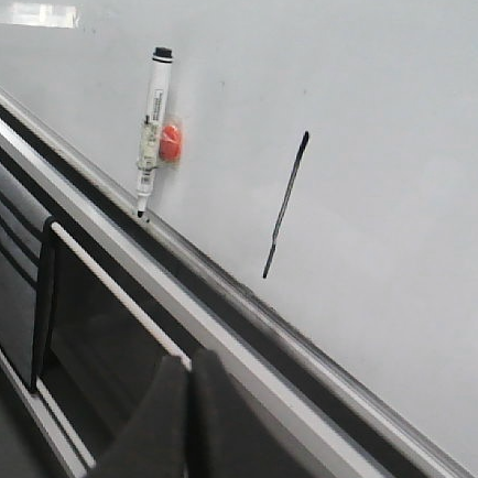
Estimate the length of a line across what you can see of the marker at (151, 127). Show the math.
Real size ≈ 13.6 cm
Edge pixels: (138, 217), (164, 47)
Apparent size = √((164 - 138)² + (217 - 47)²) = 172 px
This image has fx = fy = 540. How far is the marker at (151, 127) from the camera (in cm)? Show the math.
Depth = focal length × real size / apparent size = 540 × 13.6 / 172 = 42.7 cm
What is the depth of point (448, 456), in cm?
29.4
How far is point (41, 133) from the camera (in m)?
0.613
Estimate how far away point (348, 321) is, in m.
0.329
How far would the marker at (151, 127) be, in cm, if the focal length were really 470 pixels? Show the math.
Depth = focal length × real size / apparent size = 470 × 13.6 / 172 = 37.2 cm
